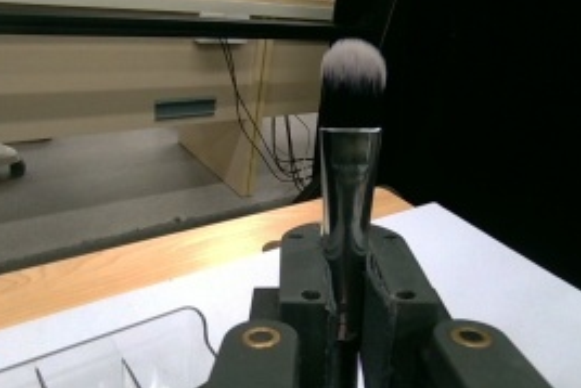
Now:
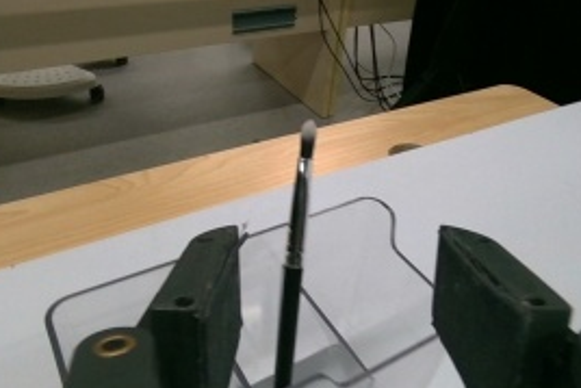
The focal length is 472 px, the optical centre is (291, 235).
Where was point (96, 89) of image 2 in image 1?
[16, 165]
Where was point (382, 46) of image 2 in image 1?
[297, 133]
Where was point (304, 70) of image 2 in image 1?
[225, 153]
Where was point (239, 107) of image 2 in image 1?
[162, 185]
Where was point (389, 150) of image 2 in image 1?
[262, 247]
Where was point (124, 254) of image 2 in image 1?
[10, 346]
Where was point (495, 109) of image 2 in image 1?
hidden
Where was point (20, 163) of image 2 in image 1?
out of view
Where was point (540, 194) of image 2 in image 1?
hidden
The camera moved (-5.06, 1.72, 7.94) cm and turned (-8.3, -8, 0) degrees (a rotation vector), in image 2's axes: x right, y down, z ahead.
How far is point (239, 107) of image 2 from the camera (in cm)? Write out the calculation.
Match in image 1: (162, 185)
Lens distortion: small
Corrected for the turn = (162, 185) rotated by (8.3, 8, 0) degrees = (228, 117)
Disparity in x = 228 − 239 = -11 px
Pixels from centre = 228 − 291 = -63 px
Depth = (focal length × move right − pixels from centre × move ahead) / disparity = (472 × (-5.06) − (-63) × 7.94) / (-11) = (-2388.32 − (-500.22)) / (-11) = -1888.1 / (-11) = 171.6 cm
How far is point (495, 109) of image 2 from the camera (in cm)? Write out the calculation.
Match in image 1: hidden, so can't triangulate
Depth ≈ 54.4 cm
